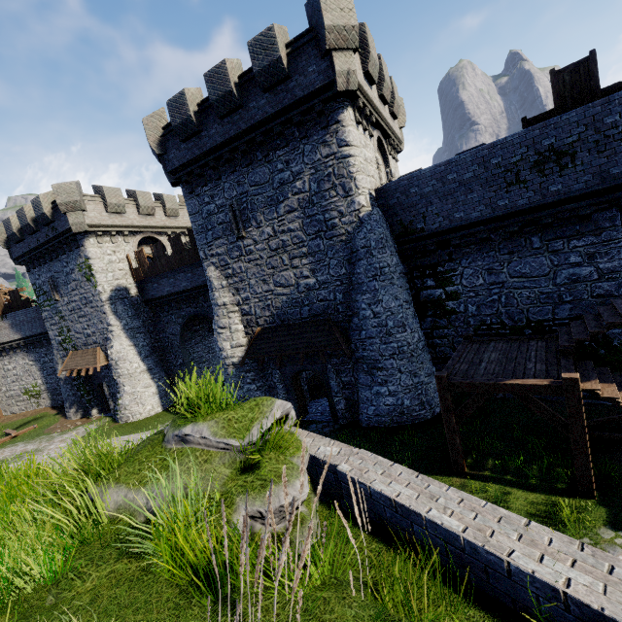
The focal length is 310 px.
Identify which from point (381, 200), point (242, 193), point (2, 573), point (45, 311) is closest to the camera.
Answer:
point (2, 573)

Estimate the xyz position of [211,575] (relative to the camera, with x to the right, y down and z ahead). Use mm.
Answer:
(-948, 2520, 2959)

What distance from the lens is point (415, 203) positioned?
1309 cm

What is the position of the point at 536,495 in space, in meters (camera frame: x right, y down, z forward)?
(5.97, 4.86, 8.21)

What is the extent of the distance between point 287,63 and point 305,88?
122cm

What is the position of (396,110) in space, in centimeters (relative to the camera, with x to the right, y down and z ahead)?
(491, -1159, 1795)

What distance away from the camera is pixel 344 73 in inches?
460

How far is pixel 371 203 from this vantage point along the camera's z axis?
43.6ft

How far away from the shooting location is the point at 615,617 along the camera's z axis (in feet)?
6.60

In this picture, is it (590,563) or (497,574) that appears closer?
(590,563)

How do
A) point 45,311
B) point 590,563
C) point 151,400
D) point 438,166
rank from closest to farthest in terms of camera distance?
point 590,563, point 438,166, point 151,400, point 45,311

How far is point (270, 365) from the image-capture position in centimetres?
1680

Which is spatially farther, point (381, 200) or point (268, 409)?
point (381, 200)

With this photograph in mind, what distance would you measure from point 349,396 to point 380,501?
11.6 m

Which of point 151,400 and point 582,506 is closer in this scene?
point 582,506

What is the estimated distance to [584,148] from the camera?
9.75 m

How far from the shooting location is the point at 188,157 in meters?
15.6

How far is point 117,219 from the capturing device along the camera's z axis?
23.5 m

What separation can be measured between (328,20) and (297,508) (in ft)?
48.0

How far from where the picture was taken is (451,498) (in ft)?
10.6

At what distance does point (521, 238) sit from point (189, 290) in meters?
19.7

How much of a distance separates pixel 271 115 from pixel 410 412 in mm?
13759

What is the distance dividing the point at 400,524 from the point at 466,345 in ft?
31.4
